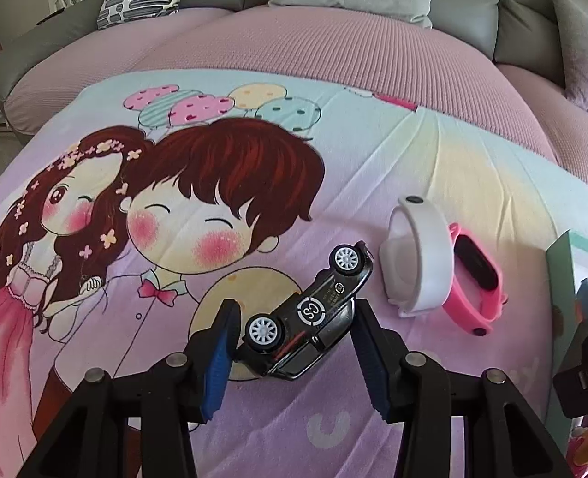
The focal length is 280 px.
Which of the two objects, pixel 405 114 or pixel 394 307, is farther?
pixel 405 114

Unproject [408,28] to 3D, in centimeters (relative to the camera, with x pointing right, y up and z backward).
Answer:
(24.5, 44.8, -44.5)

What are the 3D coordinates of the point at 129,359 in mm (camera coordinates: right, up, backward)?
(-90, -67, -126)

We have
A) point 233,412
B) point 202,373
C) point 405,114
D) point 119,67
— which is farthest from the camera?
point 119,67

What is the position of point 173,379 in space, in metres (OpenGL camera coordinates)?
(-0.034, -0.040, -0.068)

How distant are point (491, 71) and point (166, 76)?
591 mm

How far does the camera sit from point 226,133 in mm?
214

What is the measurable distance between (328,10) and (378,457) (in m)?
0.722

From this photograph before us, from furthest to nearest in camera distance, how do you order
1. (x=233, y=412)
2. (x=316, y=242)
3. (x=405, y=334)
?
(x=316, y=242) > (x=405, y=334) > (x=233, y=412)

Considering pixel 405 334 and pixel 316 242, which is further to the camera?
pixel 316 242

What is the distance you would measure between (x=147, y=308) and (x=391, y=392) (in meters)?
0.135

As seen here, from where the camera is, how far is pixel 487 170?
20.4 centimetres

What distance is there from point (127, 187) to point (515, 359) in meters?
0.292

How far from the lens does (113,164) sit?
19.4cm

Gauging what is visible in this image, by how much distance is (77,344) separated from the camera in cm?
12.5

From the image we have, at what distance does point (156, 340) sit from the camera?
134 millimetres

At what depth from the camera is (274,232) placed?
168mm

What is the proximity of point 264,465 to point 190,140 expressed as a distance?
0.743 feet

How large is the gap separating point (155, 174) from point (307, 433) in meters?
0.194

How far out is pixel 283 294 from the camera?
0.492 feet

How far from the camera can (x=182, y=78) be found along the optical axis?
28.7 centimetres

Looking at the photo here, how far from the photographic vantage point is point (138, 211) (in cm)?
17.3

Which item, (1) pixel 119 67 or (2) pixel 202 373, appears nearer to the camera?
(2) pixel 202 373
